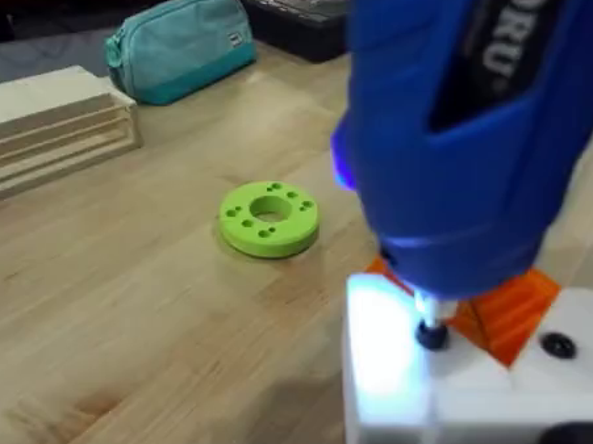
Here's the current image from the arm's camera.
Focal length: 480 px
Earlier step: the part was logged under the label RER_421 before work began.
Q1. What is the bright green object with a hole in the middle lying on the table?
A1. It is a round, ring-shaped disc with several smaller holes in its face.

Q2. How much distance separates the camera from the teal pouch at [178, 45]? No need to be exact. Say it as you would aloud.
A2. five hundred ninety-seven millimetres

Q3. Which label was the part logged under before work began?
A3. The part was logged under the label RER_421.

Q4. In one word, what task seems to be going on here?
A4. Screwdriving

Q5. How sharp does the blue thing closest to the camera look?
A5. Blurry and out of focus

